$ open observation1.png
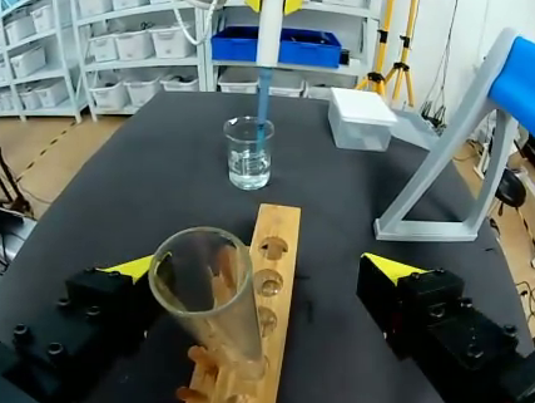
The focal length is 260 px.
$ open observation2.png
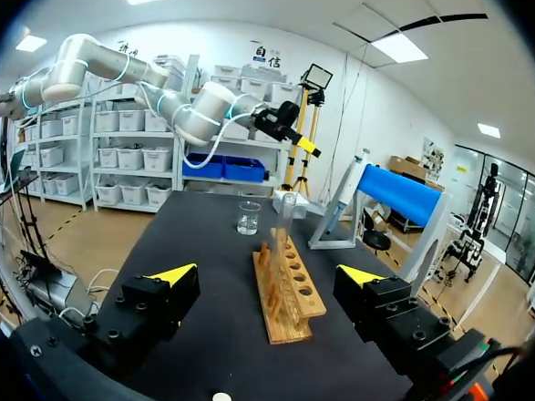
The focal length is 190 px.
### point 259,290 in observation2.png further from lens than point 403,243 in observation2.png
no

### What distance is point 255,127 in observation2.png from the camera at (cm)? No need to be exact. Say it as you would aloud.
fifty-one centimetres

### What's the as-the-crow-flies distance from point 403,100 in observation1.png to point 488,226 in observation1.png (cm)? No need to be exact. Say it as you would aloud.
two hundred sixteen centimetres

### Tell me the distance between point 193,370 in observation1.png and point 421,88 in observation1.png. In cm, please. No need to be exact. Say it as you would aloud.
two hundred sixty-two centimetres

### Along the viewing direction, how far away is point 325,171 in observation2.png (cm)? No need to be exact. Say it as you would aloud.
two hundred seventy-five centimetres

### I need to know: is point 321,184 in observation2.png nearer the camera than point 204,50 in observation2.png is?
no

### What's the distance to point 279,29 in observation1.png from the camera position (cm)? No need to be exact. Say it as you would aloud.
twenty-four centimetres

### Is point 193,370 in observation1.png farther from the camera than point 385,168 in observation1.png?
no

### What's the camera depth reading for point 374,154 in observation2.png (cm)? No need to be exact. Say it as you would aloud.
two hundred eighty-five centimetres

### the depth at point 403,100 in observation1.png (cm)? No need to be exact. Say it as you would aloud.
two hundred four centimetres

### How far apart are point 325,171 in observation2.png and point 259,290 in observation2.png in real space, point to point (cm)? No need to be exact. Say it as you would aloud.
two hundred sixty-three centimetres

